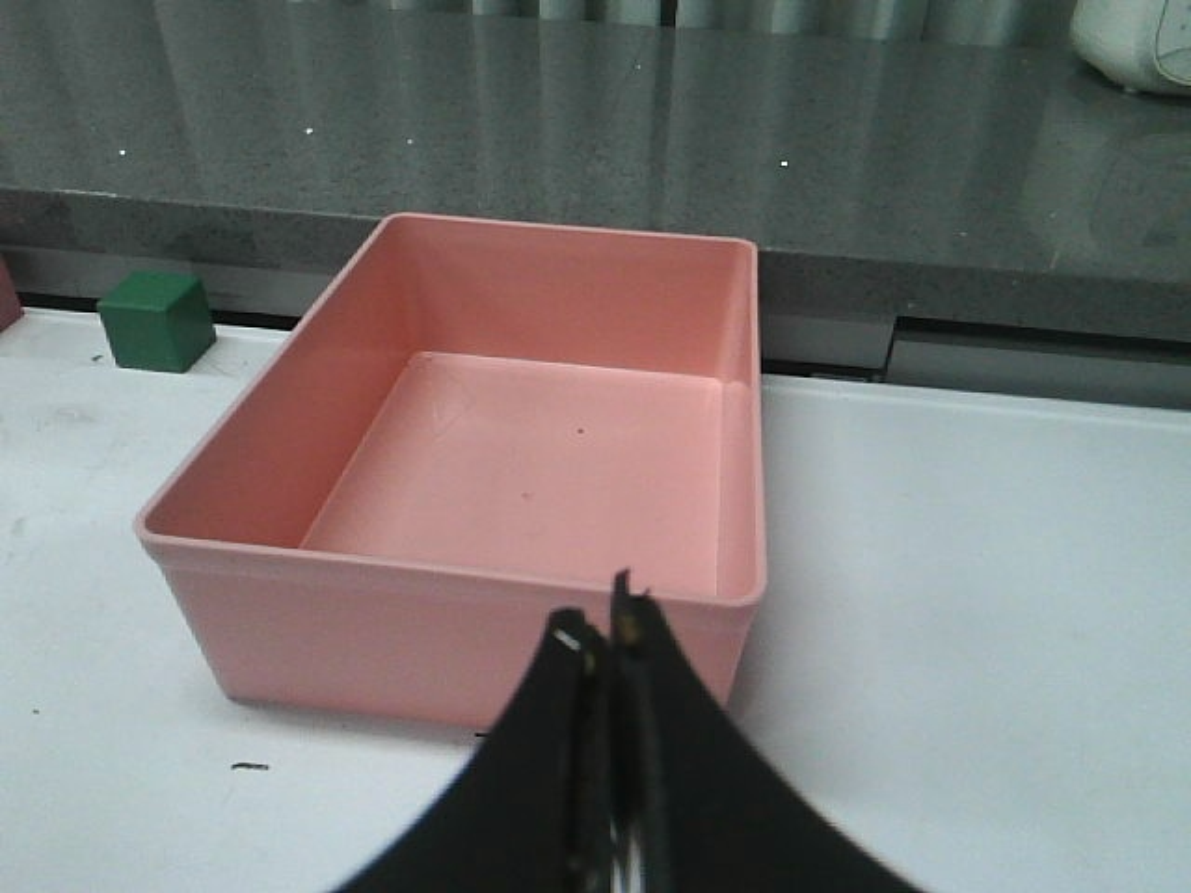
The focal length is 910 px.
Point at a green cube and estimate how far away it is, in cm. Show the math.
Pixel: (155, 315)
Edges: (157, 272), (157, 369)
Span in pixels = 369 - 272 = 97 px
Real span ≈ 6.6 cm
Depth = focal length · real span / span in pixels = 910 · 6.6 / 97 = 61.9 cm
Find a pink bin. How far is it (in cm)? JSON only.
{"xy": [507, 417], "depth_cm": 58.3}
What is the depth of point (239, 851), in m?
0.35
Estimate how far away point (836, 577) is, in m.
0.48
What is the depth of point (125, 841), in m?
0.35
